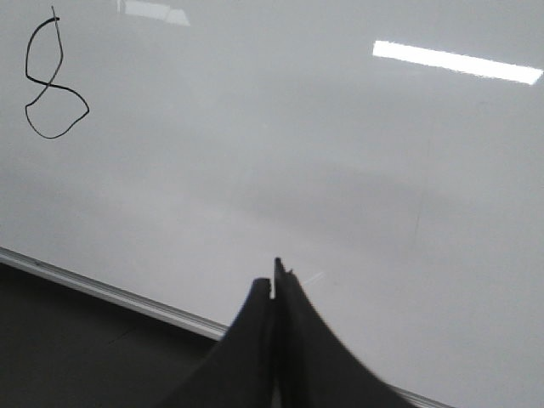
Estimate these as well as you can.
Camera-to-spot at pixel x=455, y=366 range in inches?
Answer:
roughly 13.5 inches
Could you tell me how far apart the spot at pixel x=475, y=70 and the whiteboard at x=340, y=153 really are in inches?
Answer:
roughly 4.2 inches
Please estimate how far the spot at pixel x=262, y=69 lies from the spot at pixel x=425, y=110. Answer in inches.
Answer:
roughly 5.0 inches
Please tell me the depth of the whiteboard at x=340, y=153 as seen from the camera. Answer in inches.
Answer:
roughly 12.9 inches
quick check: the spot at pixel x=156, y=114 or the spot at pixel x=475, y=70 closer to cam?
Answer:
the spot at pixel x=475, y=70
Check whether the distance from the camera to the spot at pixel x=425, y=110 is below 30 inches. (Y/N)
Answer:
Y
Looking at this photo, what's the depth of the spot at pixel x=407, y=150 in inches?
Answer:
roughly 12.3 inches
